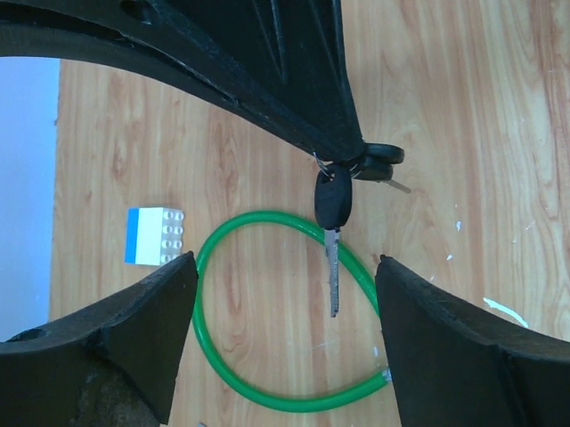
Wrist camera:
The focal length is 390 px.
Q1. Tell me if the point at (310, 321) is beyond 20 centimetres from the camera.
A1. Yes.

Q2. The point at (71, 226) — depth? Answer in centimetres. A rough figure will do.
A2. 56 centimetres.

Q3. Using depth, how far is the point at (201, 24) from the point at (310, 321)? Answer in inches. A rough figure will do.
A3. 12 inches.

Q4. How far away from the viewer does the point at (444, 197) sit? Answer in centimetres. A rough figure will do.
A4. 31 centimetres.

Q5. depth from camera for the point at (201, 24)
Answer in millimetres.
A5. 100 millimetres.

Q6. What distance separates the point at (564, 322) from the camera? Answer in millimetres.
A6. 261 millimetres.

